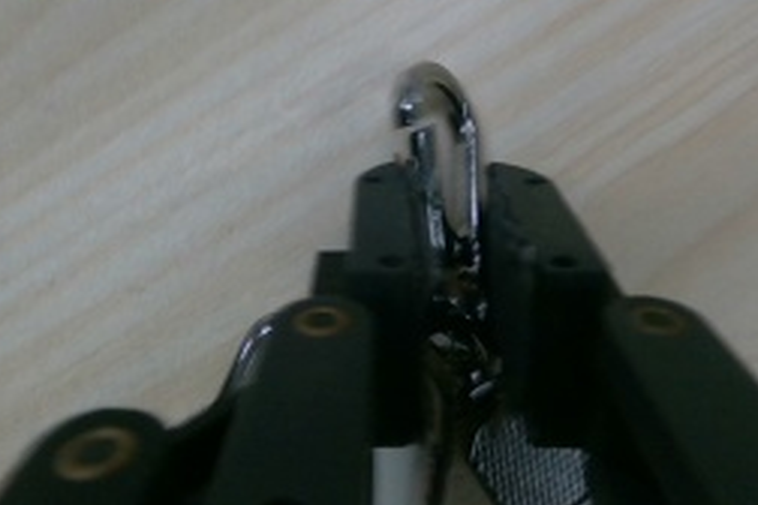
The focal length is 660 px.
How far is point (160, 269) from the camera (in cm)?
11.6
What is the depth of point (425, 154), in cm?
9.6
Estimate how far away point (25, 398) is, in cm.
11.3
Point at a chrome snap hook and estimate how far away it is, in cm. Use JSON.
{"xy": [434, 103], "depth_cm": 11.1}
